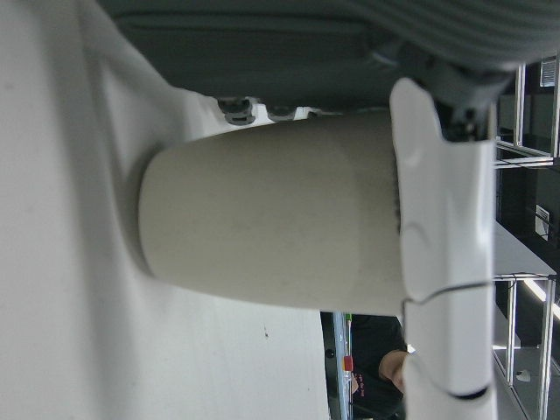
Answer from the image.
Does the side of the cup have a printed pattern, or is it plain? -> The side of the cup is plain, with no printed pattern.
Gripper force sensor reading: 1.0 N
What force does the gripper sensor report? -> The gripper force sensor reports 1.0 N.
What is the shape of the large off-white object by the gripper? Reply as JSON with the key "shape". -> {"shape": "tapered cylinder"}
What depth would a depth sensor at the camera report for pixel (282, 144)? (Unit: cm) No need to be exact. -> 12cm
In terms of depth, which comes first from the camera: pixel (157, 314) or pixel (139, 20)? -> pixel (139, 20)
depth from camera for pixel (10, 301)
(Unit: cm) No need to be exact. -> 10cm
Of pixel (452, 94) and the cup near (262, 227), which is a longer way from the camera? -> the cup near (262, 227)
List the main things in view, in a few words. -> Off-white cup, gripper, white surface, metal racks, person
